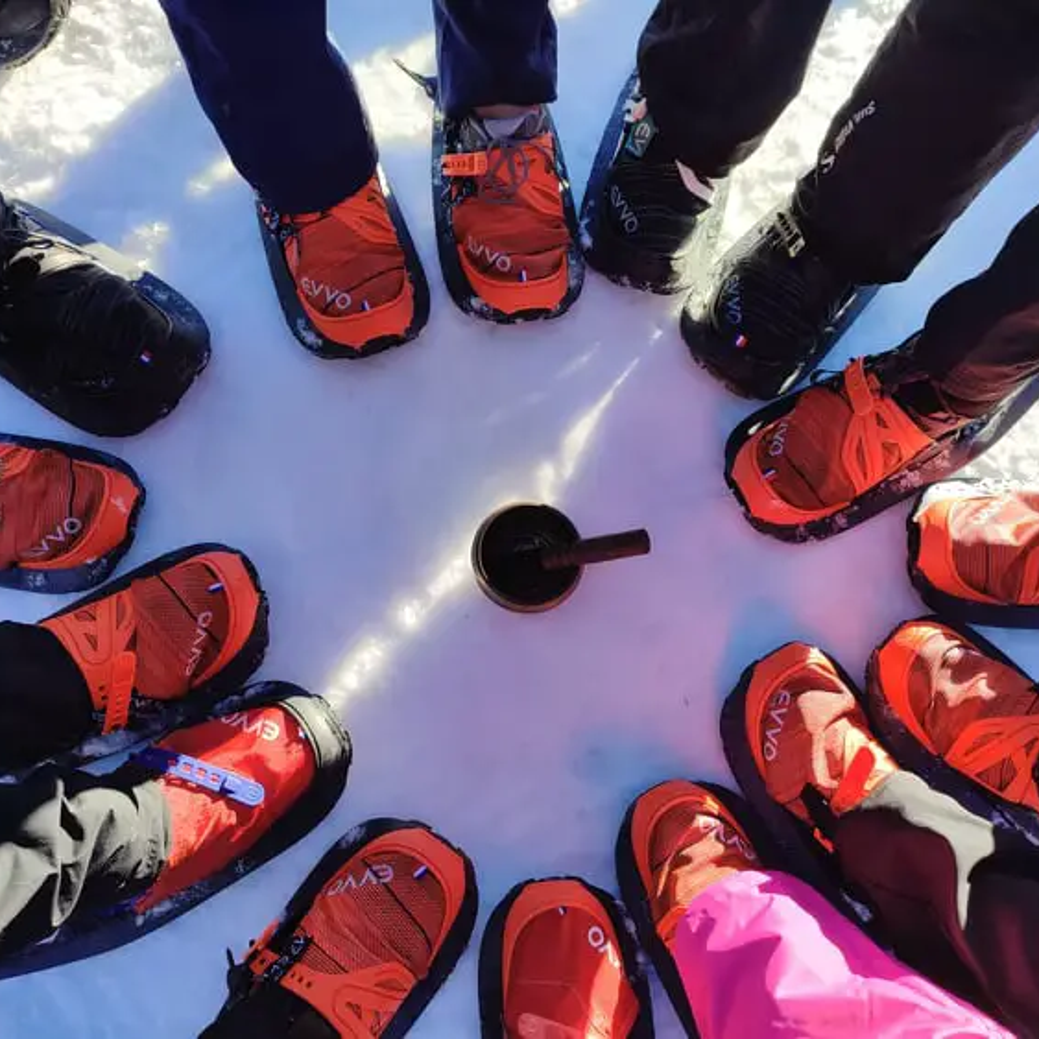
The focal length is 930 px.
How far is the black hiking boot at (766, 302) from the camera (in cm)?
135.2
